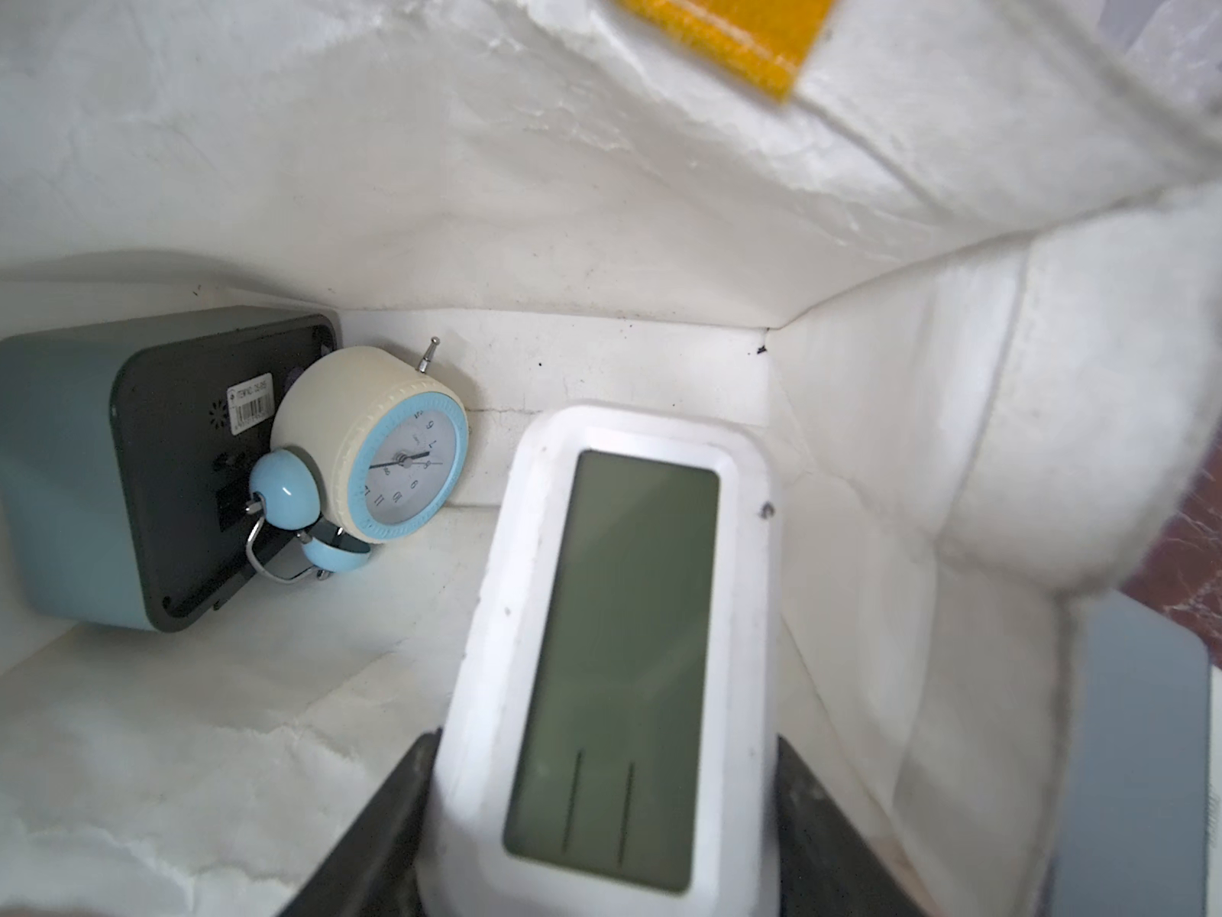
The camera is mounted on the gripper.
[request] Sorting by position in the frame with the lowest in the image listed first, which of the twin-bell alarm clock near (359, 469) or the digital alarm clock near (603, 769) comes first?
[reply] the digital alarm clock
[request] To start with the rightmost of the two items in the image, which should the arm pick up, the digital alarm clock near (603, 769) or the twin-bell alarm clock near (359, 469)?
[reply] the digital alarm clock
[request] Going straight to the digital alarm clock near (603, 769) from the twin-bell alarm clock near (359, 469), does the wrist move toward the image's right or left side?
[reply] right
